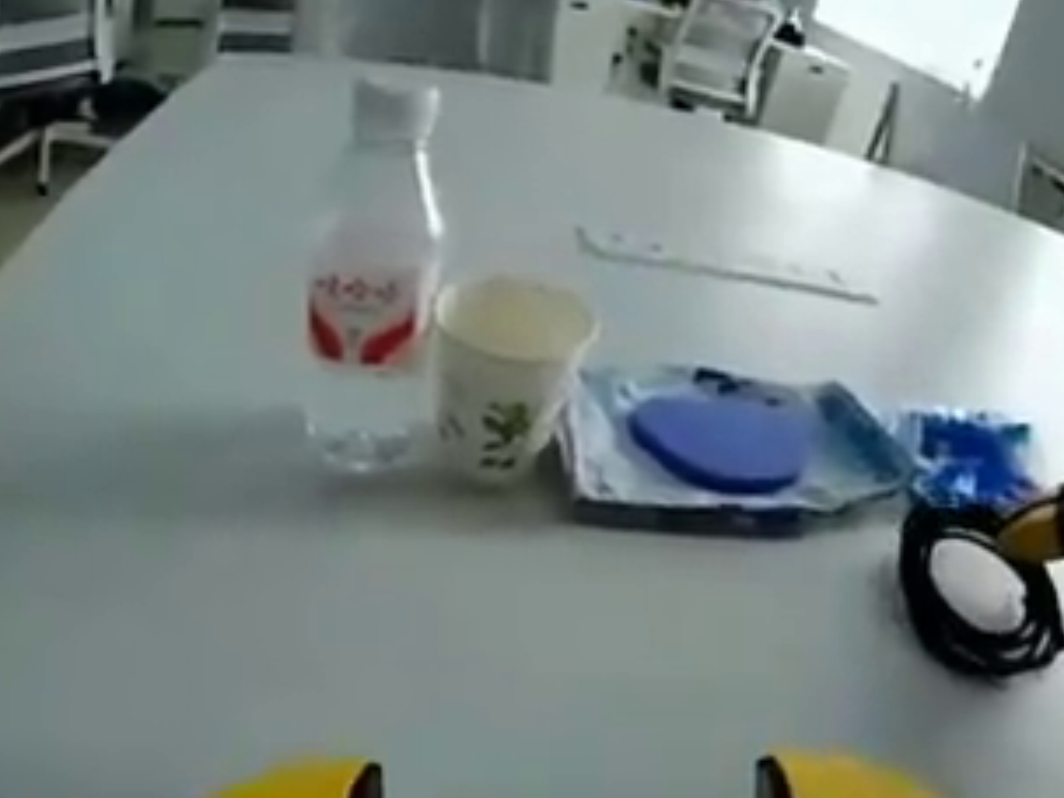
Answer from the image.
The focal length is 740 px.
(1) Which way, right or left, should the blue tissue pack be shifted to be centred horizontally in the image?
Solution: left
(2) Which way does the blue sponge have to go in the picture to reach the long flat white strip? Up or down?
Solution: up
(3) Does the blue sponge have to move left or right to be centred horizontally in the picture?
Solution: left
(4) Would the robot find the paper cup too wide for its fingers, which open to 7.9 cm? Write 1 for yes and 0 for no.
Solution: 0
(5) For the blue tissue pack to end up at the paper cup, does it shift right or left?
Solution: left
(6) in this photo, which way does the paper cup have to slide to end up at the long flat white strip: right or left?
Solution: right
